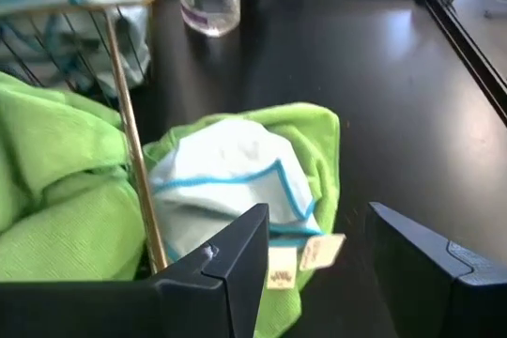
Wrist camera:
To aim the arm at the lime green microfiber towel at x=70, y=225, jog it 16.0cm to the left and 5.0cm down.
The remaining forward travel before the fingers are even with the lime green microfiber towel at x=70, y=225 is 7.8cm.
